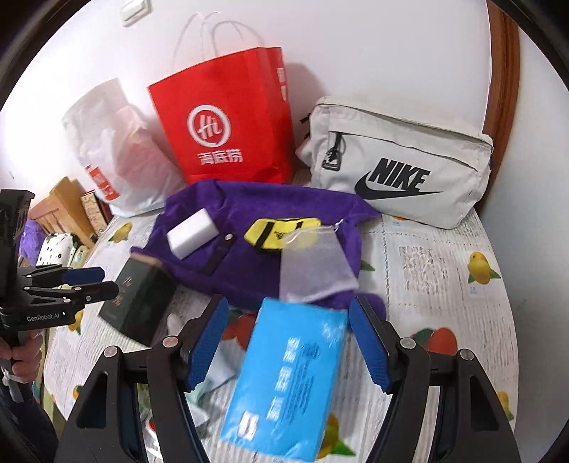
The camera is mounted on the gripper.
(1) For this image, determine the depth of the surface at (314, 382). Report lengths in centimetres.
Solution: 15.8
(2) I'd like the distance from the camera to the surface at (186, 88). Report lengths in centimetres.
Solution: 26.8
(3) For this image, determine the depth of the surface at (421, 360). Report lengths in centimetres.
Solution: 6.1
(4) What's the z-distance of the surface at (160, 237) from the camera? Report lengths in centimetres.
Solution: 34.5
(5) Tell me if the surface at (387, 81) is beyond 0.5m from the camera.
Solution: No
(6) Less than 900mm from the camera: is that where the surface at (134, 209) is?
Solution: Yes
